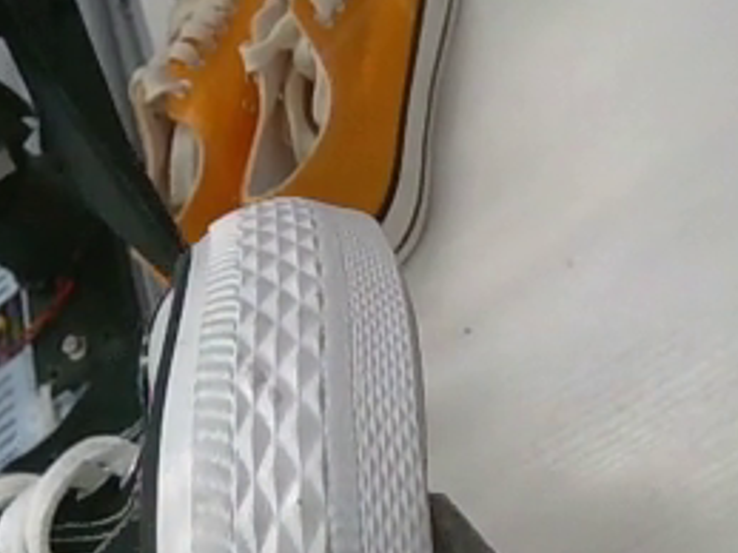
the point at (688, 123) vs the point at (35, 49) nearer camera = the point at (35, 49)
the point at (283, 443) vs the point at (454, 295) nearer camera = the point at (283, 443)
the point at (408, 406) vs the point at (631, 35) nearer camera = the point at (408, 406)
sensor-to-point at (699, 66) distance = 453 mm
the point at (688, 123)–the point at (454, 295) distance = 114 mm
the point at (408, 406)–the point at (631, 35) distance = 402 mm
